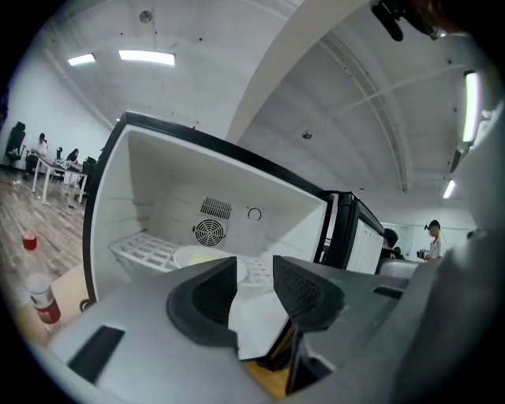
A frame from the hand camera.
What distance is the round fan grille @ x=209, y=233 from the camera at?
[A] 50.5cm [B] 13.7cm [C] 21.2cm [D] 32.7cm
[D] 32.7cm

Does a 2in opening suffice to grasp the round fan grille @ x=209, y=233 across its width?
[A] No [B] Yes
[A] No

